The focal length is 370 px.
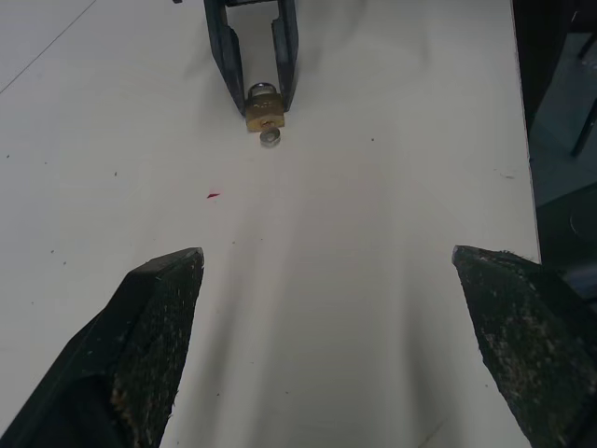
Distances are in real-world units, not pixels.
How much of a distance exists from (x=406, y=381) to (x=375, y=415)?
17mm

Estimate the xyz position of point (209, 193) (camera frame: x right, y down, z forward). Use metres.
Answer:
(-0.050, -0.017, 0.205)

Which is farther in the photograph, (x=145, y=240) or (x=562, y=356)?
(x=145, y=240)

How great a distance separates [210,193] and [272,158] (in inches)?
1.60

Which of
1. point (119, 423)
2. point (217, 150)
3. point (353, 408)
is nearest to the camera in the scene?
point (119, 423)

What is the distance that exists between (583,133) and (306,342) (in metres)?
1.18

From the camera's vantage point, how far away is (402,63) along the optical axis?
240mm

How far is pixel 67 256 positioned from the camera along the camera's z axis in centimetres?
19.7

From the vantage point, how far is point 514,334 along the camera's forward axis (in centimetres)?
7.4

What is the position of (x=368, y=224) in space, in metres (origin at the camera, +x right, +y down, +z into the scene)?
(0.034, 0.000, 0.179)

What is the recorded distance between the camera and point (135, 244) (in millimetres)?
195

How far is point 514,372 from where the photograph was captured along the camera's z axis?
0.07 m

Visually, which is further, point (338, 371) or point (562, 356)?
point (338, 371)

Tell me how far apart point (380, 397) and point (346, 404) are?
0.01 m

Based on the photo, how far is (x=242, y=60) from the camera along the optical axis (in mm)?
264

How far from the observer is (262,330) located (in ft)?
0.52

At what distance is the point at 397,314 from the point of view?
154mm

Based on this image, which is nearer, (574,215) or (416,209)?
(416,209)

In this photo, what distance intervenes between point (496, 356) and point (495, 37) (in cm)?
24.0

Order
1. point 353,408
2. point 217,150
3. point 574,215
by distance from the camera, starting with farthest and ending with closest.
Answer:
point 574,215, point 217,150, point 353,408

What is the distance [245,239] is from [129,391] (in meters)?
0.13

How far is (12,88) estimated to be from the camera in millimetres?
306

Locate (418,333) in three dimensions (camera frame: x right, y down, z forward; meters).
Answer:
(0.048, 0.044, 0.149)
